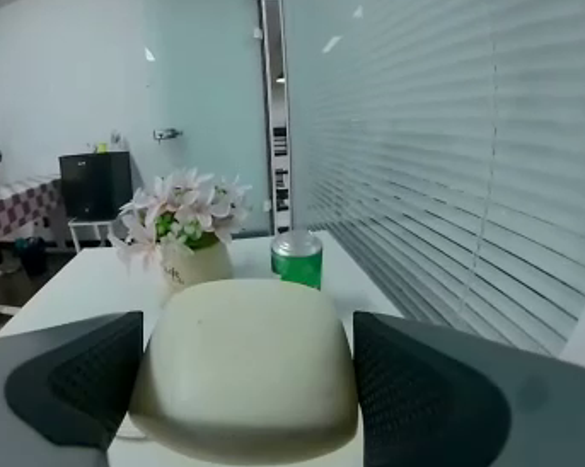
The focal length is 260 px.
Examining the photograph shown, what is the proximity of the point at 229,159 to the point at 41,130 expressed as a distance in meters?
1.755

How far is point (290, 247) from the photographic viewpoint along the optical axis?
314mm

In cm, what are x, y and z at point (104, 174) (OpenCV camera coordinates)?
(-131.7, -37.9, 147.9)

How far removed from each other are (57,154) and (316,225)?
2.302m

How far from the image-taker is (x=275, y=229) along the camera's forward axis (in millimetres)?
2264

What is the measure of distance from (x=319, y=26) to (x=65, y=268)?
884mm

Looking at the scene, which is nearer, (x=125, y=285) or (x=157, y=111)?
(x=125, y=285)

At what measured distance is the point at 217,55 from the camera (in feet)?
5.303

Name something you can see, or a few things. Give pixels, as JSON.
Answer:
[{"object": "pale cream bun", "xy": [249, 372]}]

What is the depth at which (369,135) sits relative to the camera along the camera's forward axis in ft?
1.586

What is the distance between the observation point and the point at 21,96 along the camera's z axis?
4.280 feet

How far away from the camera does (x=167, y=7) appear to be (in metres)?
1.372

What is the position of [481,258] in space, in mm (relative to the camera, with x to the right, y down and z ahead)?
(227, 36, 283)

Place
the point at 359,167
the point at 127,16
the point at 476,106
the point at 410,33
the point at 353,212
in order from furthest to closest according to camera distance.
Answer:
the point at 127,16, the point at 353,212, the point at 359,167, the point at 410,33, the point at 476,106

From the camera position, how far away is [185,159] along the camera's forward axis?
1.872 metres

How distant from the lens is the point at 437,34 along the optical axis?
0.250 metres

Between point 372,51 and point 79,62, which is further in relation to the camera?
point 79,62

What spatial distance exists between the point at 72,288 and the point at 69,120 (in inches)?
83.38
